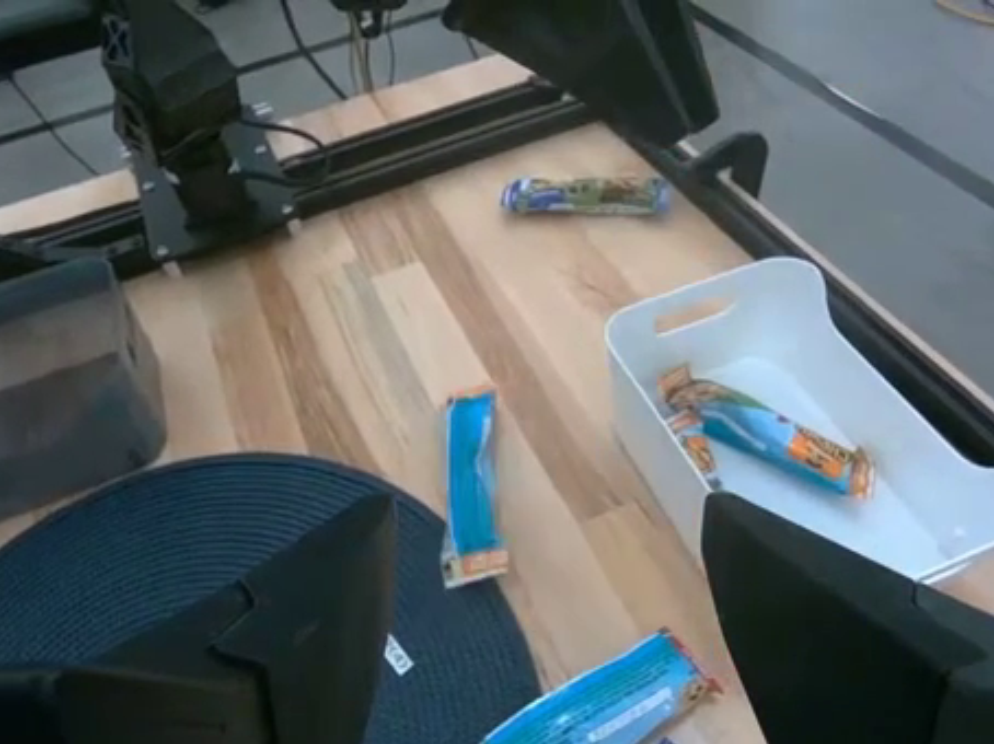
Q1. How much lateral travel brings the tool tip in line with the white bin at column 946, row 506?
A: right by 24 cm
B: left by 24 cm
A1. A

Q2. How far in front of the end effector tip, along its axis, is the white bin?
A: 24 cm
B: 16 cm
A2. A

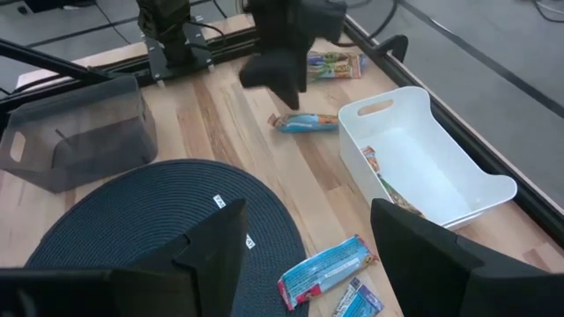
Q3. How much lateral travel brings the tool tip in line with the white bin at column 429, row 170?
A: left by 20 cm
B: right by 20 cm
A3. B

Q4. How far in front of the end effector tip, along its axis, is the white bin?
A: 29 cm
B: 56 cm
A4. A

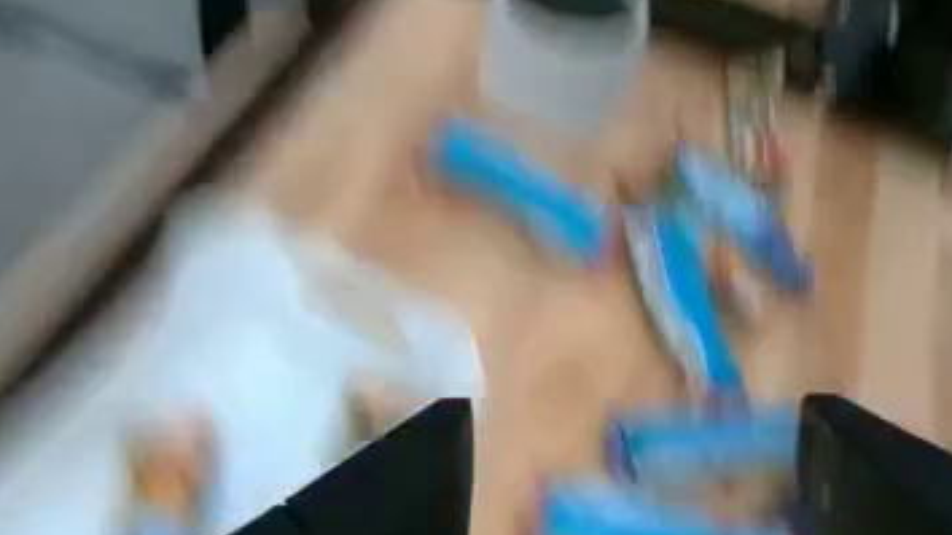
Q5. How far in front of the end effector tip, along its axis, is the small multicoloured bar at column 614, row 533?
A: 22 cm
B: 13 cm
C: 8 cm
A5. A

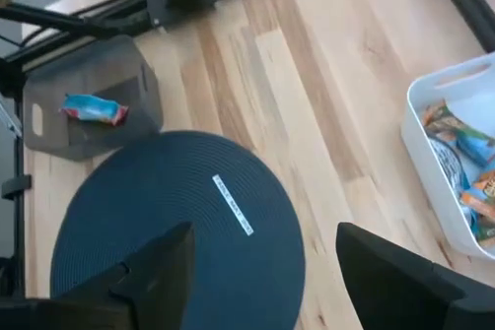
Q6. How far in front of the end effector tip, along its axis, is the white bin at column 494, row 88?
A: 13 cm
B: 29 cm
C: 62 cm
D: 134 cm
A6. B

